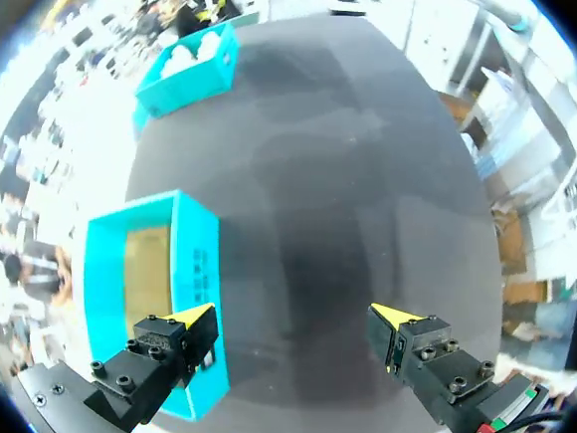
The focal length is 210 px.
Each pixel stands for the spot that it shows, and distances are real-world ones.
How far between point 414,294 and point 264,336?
11.47 inches

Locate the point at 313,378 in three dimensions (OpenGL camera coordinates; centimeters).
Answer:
(4.5, -29.7, -30.2)

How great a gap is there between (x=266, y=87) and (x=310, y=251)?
1.562 ft

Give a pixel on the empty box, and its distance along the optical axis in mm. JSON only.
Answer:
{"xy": [155, 283], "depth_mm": 387}

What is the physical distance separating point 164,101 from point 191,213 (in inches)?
18.95

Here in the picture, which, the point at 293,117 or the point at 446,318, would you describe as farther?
the point at 293,117

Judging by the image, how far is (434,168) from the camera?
390 millimetres

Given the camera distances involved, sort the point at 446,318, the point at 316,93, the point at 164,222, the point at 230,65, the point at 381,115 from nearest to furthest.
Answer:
the point at 446,318, the point at 164,222, the point at 381,115, the point at 316,93, the point at 230,65

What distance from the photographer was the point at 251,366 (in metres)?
0.321

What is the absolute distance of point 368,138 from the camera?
430 millimetres

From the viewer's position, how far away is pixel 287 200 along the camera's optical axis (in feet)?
1.341

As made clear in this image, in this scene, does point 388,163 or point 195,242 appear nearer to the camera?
point 195,242

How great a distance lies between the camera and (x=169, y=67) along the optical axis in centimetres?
52.5

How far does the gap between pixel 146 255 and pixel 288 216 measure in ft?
1.136

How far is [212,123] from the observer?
506mm

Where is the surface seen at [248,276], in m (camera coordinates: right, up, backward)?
(-0.075, -0.110, -0.375)

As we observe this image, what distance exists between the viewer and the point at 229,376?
0.317 metres

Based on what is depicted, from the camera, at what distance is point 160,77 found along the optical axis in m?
0.574
